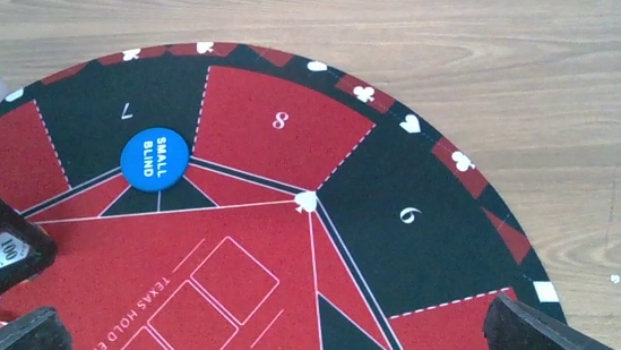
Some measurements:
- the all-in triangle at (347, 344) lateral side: right
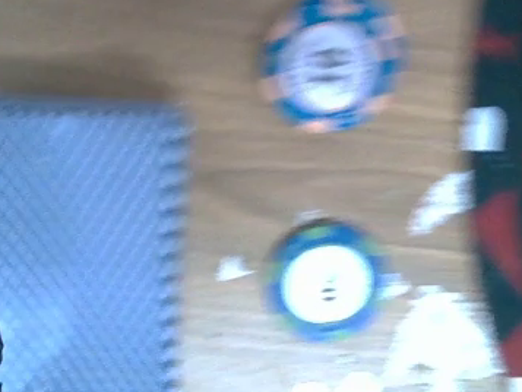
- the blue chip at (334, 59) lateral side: right
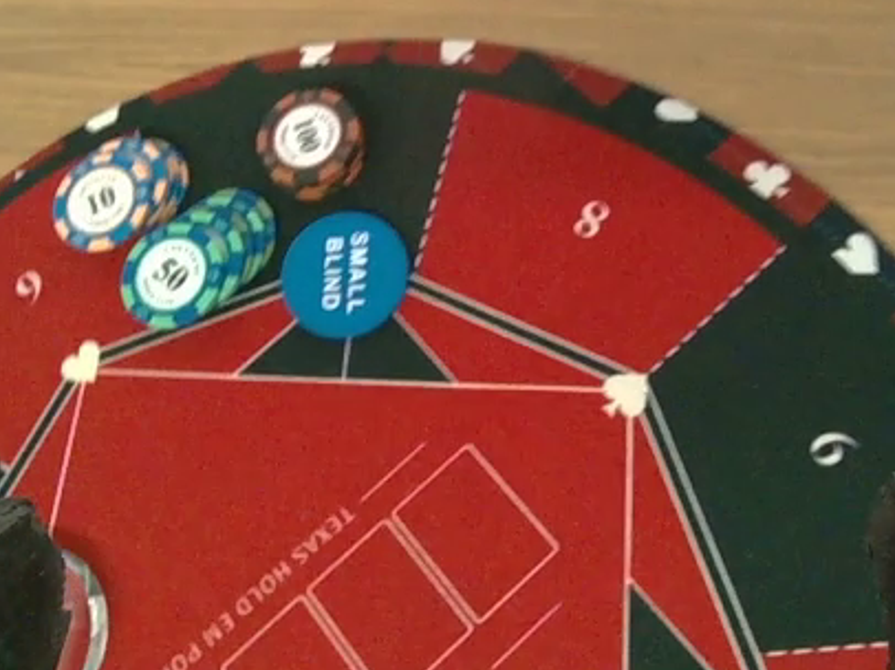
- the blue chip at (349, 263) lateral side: left
